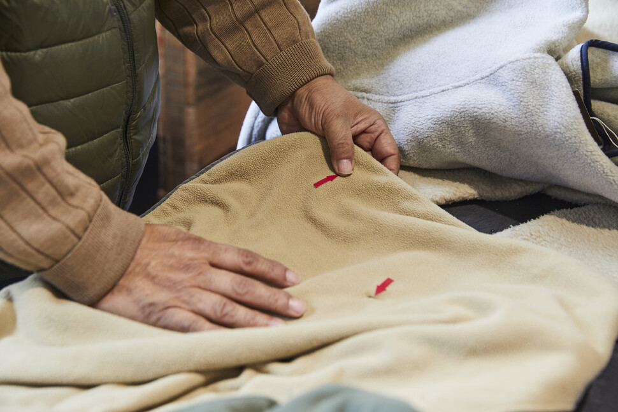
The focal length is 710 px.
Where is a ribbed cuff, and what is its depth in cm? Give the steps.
Location: (99, 255)
Endpoints: (67, 294), (130, 214)
Apparent span = √((130 - 67)² + (294 - 214)²) = 102 px
Real span ≈ 9.0 cm
Depth = focal length × real span / apparent span = 710 × 9.0 / 102 = 62.6 cm
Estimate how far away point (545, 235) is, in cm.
74.4
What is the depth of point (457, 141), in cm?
79.3
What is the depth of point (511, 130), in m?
0.749
